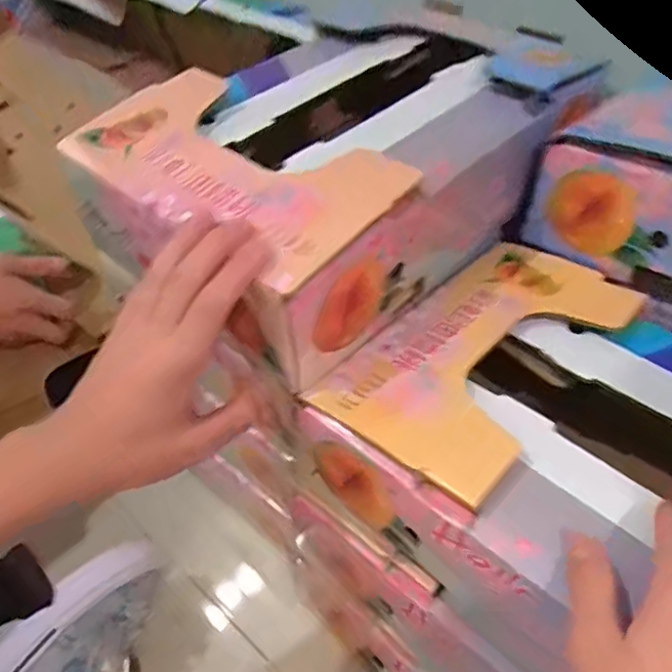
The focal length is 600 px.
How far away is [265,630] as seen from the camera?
22.26 inches

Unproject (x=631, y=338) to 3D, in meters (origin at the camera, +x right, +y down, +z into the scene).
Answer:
(0.215, 0.002, 0.434)

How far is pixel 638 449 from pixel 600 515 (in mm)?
121

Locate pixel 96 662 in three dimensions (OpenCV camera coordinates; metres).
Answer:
(-0.182, 0.248, 0.455)

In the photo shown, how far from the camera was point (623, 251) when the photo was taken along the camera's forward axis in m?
0.463

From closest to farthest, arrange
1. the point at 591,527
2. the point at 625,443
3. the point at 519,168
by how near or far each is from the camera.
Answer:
the point at 591,527
the point at 625,443
the point at 519,168

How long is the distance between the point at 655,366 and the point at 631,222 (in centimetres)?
11.0

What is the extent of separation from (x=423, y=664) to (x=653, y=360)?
0.275 meters

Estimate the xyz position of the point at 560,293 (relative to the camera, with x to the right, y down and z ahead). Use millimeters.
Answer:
(168, -32, 446)

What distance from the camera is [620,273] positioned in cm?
47.0

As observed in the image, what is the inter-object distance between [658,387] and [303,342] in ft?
0.831

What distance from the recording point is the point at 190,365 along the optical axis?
0.335m

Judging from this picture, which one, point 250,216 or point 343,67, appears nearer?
point 250,216

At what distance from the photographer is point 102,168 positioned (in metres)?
0.432

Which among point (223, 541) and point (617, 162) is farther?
point (223, 541)

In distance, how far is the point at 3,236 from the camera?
0.618m

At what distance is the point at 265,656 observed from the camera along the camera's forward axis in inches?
21.73

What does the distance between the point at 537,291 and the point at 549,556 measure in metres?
0.207

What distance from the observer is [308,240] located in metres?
0.356

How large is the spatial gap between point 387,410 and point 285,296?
0.097m

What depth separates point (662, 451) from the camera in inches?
16.48

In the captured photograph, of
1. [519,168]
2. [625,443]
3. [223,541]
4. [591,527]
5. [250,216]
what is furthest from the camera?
[223,541]
